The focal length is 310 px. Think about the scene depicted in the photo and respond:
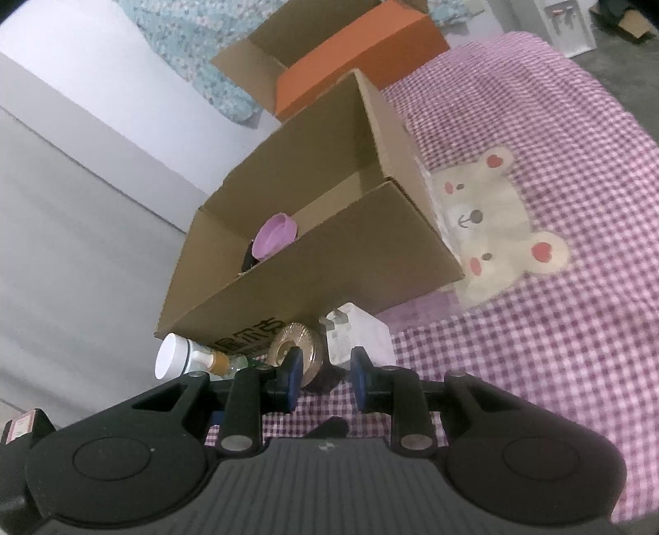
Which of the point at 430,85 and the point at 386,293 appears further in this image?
the point at 430,85

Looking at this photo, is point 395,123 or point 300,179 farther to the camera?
point 300,179

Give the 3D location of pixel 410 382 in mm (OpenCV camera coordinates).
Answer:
(24, 30, 86)

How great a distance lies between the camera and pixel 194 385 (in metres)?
0.079

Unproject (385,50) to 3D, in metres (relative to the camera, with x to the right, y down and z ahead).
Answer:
(0.112, -0.454, 0.473)

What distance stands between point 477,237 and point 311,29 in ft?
2.911

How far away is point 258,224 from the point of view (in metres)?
0.434

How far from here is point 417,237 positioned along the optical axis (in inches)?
6.75

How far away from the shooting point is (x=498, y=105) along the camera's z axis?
0.818 feet

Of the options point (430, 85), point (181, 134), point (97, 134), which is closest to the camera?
point (430, 85)

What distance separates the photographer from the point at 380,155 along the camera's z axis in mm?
154

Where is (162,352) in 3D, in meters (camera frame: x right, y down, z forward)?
(-0.166, 0.072, 0.270)

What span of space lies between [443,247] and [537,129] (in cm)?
16.7

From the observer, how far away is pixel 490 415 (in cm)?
6.1

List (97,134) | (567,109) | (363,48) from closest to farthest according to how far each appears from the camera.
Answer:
(567,109), (363,48), (97,134)

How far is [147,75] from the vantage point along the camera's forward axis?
35.17 inches

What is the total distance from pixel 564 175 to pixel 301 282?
0.218 metres

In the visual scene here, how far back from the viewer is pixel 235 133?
1234 millimetres

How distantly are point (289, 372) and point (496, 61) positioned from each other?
41.6cm

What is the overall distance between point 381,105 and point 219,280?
29.1 cm

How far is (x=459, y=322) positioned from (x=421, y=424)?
148 millimetres

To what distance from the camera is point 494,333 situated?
17.4 cm

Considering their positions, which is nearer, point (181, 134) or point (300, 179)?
point (300, 179)
